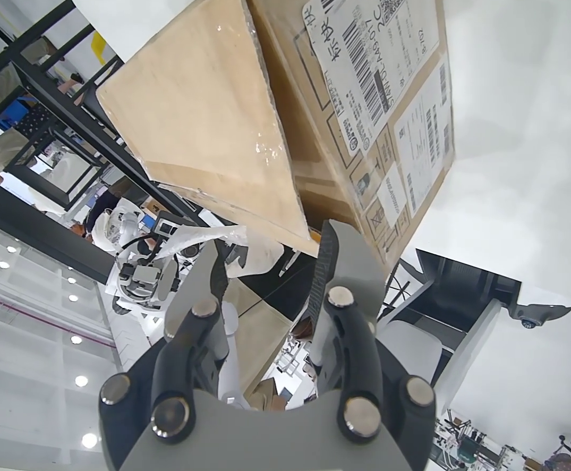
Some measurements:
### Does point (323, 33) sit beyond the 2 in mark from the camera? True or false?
True

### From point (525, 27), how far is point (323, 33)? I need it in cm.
16.2 cm

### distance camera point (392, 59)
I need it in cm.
14.7 cm

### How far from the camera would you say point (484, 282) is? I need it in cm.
78.6 cm

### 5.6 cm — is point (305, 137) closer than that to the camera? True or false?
False

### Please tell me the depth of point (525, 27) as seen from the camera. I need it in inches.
6.0 in

